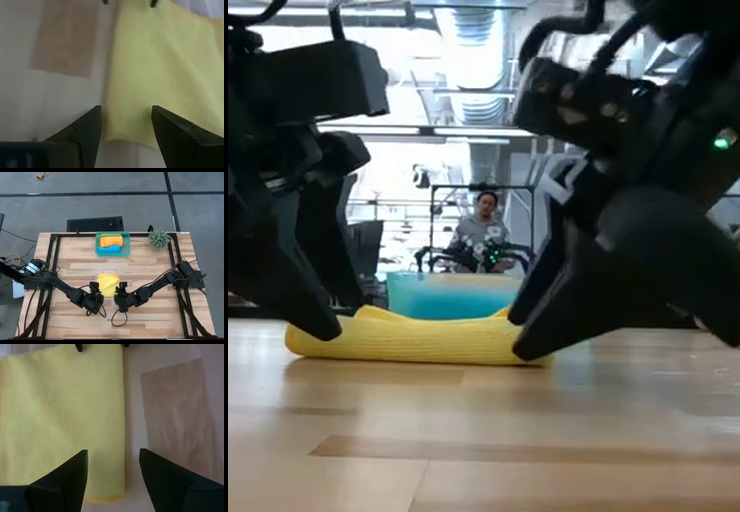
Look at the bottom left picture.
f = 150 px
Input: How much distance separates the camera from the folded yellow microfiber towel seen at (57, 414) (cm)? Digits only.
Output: 13.8
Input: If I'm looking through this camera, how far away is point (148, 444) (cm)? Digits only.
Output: 12.5
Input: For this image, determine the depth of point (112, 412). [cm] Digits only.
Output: 13.0
